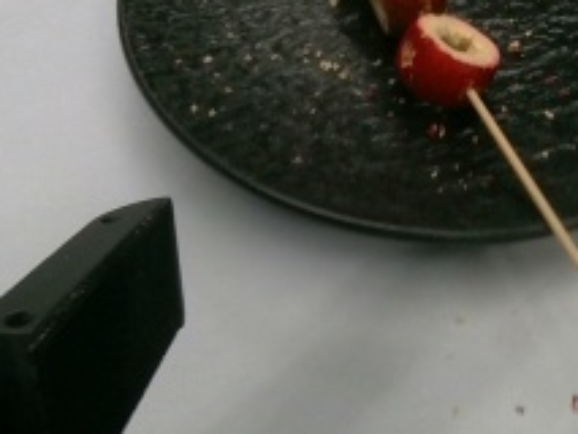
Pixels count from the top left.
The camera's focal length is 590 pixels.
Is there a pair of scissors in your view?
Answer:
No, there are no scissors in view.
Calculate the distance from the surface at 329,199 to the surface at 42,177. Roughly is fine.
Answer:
About 4 inches.
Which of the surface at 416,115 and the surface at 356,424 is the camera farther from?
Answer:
My answer is the surface at 416,115.
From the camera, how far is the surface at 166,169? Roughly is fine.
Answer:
Its depth is about 7 inches.
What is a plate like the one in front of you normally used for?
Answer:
It is normally used for holding or serving food.
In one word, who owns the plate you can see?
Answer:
Unknown
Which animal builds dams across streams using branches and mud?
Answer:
Beavers build dams across streams using branches and mud.
